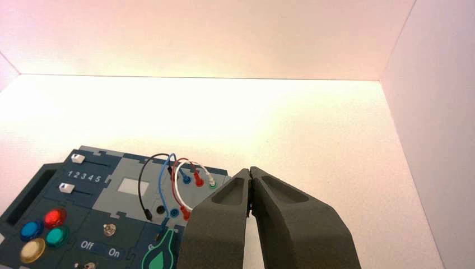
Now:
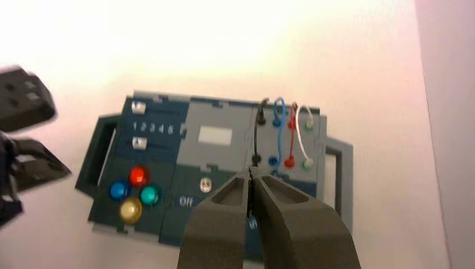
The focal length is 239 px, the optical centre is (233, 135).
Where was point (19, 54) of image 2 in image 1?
[41, 124]
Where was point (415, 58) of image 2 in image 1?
[393, 134]
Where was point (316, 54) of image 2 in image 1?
[306, 130]
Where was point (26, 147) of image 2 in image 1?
moved
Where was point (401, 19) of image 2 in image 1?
[376, 103]
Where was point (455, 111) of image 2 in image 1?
[436, 180]
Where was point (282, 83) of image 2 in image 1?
[277, 154]
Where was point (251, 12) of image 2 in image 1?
[248, 95]
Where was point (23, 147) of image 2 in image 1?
moved
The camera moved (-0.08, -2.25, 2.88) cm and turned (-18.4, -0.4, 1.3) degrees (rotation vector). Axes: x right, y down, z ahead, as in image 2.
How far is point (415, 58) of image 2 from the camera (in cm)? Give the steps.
Same point in image 1: (393, 134)
Lens distortion: small
With the camera's turn undone = (393, 134) rotated by (18.4, 0.4, -1.3) degrees = (404, 50)
Parallax in x = 404 - 415 = -11 px
Pixels from centre = 404 - 233 = 171 px
Depth = (focal length * move right - pixels from centre * move ahead) / parallax = (239 * (-0.08) - 171 * 2.88) / (-11) = (-19.12 - 492.48) / (-11) = -511.6 / (-11) = 46.5 cm
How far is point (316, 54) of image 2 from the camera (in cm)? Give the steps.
Same point in image 1: (306, 130)
Lens distortion: small
With the camera's turn undone = (306, 130) rotated by (18.4, 0.4, -1.3) degrees = (311, 48)
Parallax in y = 48 - 54 = -6 px, too small to triangulate
Estimated depth: about 48.3 cm
